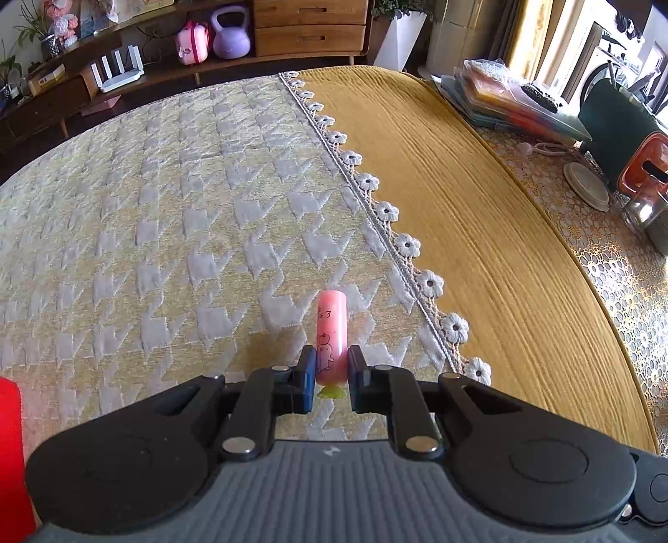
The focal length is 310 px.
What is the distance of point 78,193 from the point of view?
0.809ft

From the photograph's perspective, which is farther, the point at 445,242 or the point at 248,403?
the point at 445,242

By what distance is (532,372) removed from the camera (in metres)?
0.183

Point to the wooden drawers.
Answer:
[311,27]

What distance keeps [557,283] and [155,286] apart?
0.328 metres

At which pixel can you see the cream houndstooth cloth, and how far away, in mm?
(166, 233), 225 mm

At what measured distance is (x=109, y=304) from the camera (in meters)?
0.191

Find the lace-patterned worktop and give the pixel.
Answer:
(617, 267)

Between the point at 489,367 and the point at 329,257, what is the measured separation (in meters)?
0.135

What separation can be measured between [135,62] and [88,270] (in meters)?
1.548

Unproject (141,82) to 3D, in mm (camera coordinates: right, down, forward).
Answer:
(-902, -936, 1066)

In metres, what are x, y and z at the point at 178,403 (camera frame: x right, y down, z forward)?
(-0.043, 0.035, 0.076)

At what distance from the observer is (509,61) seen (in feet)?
3.279

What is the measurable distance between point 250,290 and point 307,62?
1.494 metres

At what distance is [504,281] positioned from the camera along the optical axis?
22.0cm

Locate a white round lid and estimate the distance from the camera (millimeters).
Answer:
[587, 190], 286 millimeters

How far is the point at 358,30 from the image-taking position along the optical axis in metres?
1.096

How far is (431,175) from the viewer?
27.5cm

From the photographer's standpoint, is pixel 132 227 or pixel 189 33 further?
pixel 189 33

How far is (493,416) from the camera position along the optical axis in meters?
0.062

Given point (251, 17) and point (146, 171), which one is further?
point (251, 17)
